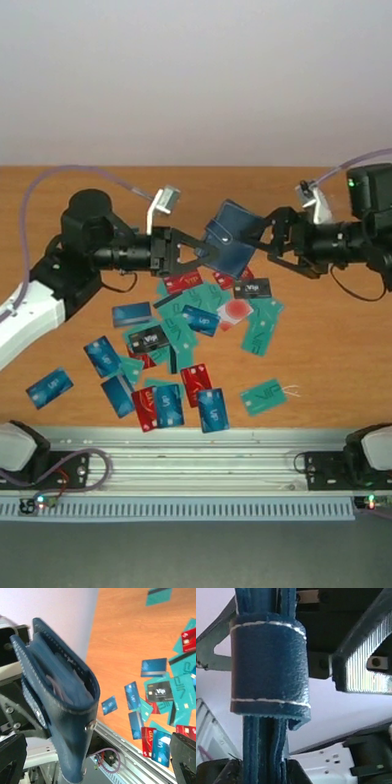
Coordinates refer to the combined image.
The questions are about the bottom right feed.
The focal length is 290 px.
Need the farther of the holder seen at (x=267, y=665) and the point at (x=229, y=697) from the camera.
Answer:
The point at (x=229, y=697).
whether the point at (x=235, y=767) is farther from the viewer than the point at (x=202, y=755)
Answer:
No.
Looking at this photo, is the point at (x=229, y=615) or the point at (x=285, y=701) farther from where the picture was taken?
Answer:
The point at (x=229, y=615).
